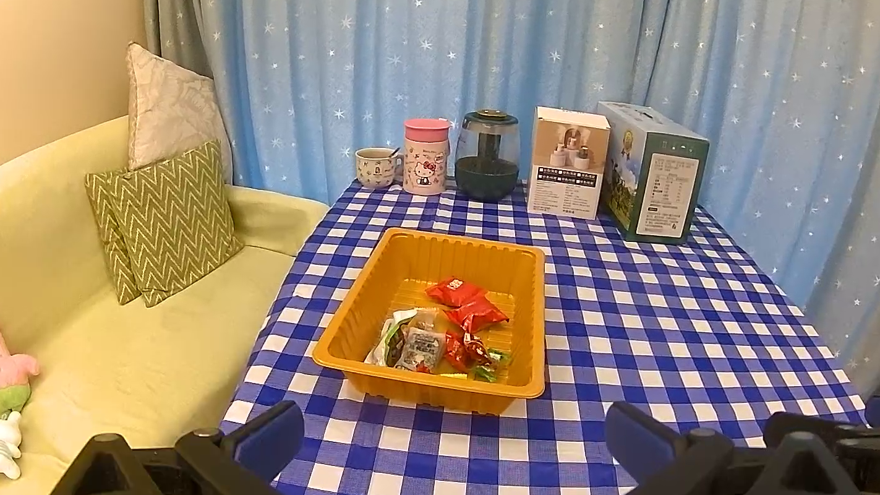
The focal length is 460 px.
Can you tell me which is farther away, the orange plastic tray seen at [368, 297] or the green box seen at [653, 173]? -> the green box
Check whether the width of the orange plastic tray seen at [368, 297] is under 500 millimetres. -> yes
How far away does the white box seen at [568, 164] sit from the point where this was shot? -> 807 millimetres
i need the depth for the yellow-green sofa seen at [97, 334] -> 945 millimetres
Let me know whether the small cup seen at [378, 166] exceeds 40 millimetres in width. -> yes
Before I pick it up, is the pink Hello Kitty tumbler seen at [425, 156] wider than 50 millimetres? -> yes
